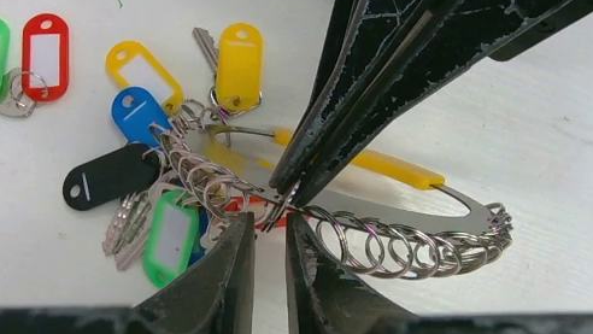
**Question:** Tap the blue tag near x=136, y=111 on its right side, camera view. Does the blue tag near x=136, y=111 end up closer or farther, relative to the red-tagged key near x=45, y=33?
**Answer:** closer

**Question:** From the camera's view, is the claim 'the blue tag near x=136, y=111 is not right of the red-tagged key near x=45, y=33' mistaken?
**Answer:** yes

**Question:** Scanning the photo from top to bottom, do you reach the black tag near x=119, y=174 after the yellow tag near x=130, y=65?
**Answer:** yes

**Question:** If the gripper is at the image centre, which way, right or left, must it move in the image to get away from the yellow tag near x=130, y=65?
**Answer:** right

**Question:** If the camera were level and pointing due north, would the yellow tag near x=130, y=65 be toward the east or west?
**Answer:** west

